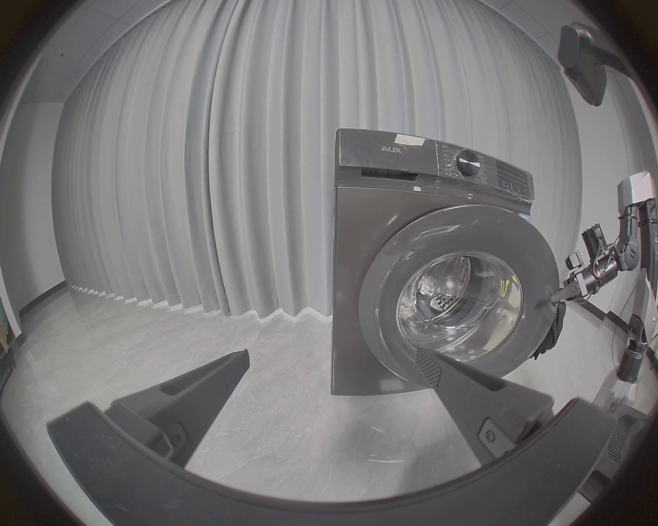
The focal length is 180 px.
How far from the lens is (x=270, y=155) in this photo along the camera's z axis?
0.774 meters

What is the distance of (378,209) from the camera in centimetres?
36.1

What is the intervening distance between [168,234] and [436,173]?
4.343 ft

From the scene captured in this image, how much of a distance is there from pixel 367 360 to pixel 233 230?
89.7cm

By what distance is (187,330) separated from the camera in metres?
0.864

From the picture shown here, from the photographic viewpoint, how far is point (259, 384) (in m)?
0.623

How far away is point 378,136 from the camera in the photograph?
0.310 metres

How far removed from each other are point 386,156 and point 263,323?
1.038 metres

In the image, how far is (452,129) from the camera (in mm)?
736

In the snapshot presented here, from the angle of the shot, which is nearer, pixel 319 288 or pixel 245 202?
pixel 245 202

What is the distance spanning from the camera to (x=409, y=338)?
0.470 meters

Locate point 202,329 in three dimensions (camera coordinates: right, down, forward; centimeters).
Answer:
(-76.3, 40.3, 89.7)

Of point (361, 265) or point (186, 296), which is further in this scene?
point (186, 296)

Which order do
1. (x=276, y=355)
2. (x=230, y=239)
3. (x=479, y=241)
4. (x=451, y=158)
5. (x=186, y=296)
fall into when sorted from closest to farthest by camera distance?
(x=451, y=158) < (x=479, y=241) < (x=276, y=355) < (x=230, y=239) < (x=186, y=296)

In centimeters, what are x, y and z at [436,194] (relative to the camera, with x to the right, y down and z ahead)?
(23.5, -15.1, 34.1)

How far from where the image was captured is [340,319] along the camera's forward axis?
456 mm

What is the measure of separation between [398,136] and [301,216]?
0.658 m

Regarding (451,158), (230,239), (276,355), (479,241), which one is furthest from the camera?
(230,239)

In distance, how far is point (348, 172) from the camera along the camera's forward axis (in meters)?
0.335

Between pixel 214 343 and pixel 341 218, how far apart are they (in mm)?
940

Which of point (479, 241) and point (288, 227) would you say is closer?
point (479, 241)

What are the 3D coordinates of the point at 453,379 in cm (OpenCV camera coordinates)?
(5.7, 5.3, 6.2)

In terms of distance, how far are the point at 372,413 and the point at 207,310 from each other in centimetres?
111.4
